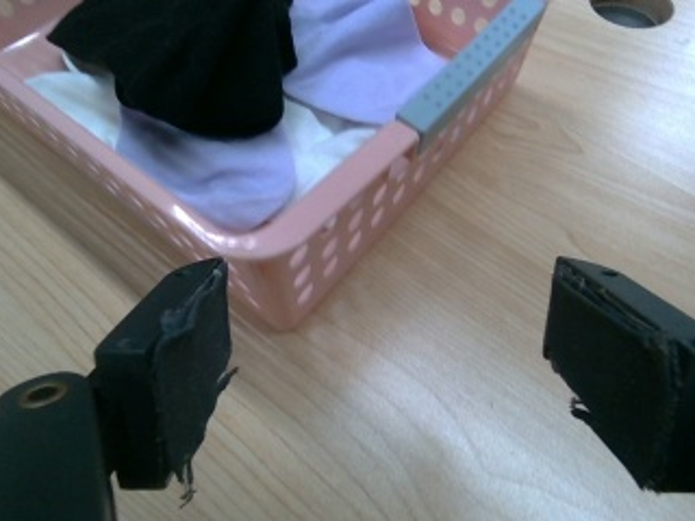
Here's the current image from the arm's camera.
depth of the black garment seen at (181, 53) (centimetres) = 23
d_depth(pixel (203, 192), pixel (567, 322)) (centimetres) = 13
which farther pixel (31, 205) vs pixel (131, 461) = pixel (31, 205)
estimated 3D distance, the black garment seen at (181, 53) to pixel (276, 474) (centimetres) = 19
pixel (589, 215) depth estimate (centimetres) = 22
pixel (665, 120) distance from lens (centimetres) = 25
